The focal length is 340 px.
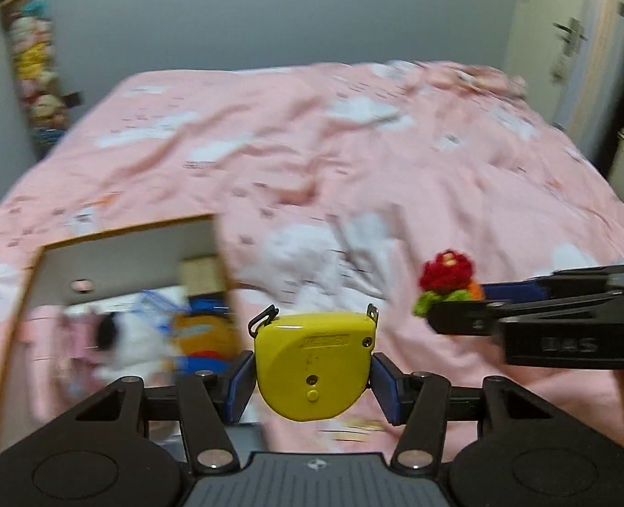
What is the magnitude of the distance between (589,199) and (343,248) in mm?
611

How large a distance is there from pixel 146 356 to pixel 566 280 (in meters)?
0.320

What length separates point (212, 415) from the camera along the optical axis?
76 millimetres

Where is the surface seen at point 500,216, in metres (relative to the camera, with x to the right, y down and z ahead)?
(0.204, -0.044, 0.330)

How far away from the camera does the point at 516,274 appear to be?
0.290m

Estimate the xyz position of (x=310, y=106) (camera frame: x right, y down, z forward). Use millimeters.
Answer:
(-4, -314, 681)

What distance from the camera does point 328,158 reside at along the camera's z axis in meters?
0.572

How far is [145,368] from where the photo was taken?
255mm

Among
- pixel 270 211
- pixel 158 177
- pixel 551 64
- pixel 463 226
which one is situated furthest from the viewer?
pixel 551 64

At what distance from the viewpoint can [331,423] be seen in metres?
0.294

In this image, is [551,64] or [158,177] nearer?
[158,177]

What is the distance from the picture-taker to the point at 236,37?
60.96 inches

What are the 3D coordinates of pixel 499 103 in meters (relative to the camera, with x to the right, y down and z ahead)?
(0.608, -0.507, 0.927)

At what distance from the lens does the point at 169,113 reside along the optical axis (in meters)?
0.723

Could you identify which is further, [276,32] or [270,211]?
[276,32]

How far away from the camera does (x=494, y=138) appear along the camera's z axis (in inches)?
27.56

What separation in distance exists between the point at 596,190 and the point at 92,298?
3.246 feet

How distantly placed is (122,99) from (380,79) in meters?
0.787

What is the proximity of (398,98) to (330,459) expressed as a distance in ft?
2.963

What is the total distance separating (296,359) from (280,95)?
0.656 m

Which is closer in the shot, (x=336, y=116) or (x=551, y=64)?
(x=336, y=116)

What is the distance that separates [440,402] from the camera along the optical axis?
81mm

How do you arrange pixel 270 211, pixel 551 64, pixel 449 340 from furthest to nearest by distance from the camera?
pixel 551 64 → pixel 270 211 → pixel 449 340
